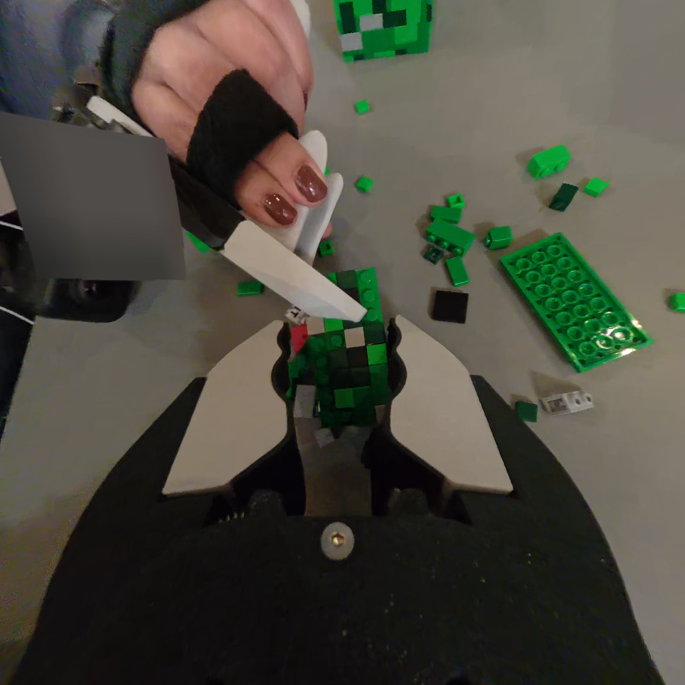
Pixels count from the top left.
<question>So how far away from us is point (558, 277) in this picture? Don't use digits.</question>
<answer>one hundred thirty-eight millimetres</answer>
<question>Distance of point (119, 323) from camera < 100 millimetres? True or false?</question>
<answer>false</answer>
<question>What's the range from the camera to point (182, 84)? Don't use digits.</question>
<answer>one hundred one millimetres</answer>
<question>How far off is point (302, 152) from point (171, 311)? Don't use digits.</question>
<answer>one hundred thirty-five millimetres</answer>
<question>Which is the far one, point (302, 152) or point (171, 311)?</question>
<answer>point (171, 311)</answer>
